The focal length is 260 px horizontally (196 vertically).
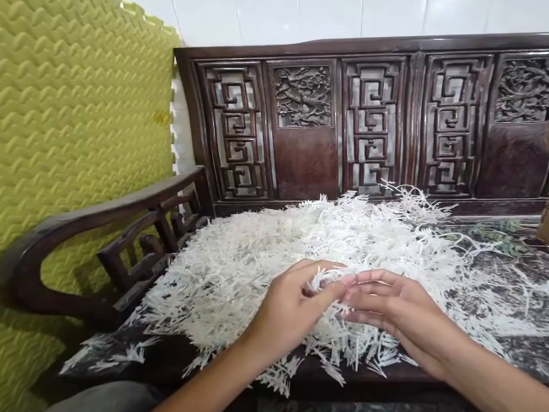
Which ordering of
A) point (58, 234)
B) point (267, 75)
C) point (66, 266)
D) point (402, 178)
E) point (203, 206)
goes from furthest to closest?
point (203, 206)
point (402, 178)
point (267, 75)
point (66, 266)
point (58, 234)

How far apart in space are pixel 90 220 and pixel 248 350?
354 mm

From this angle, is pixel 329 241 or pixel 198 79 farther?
pixel 198 79

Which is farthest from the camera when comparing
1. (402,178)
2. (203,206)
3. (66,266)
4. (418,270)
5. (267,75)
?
(203,206)

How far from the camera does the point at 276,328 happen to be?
0.267 m

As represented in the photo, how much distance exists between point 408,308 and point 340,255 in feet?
1.011

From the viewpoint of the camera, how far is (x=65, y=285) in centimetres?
56.7

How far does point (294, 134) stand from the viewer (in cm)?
70.0

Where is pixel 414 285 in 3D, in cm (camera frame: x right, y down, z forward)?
(15.4, 11.5, 28.6)

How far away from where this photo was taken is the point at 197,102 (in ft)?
2.365

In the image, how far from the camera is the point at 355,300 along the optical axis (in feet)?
0.946

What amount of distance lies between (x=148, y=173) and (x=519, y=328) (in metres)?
0.894

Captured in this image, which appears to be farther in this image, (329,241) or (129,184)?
(129,184)

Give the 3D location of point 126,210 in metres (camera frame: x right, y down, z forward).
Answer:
(-0.264, 0.007, 0.538)

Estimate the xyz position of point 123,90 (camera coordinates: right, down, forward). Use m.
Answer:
(-0.284, -0.293, 0.521)

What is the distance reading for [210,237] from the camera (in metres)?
0.736

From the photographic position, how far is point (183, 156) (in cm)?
91.6

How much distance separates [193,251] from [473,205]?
2.613 feet

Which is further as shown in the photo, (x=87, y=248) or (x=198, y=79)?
(x=198, y=79)

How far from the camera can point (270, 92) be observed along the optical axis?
2.187 feet

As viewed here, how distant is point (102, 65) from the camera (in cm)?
43.5

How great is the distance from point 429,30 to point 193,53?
6.198 ft

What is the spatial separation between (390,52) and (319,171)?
1.437 ft
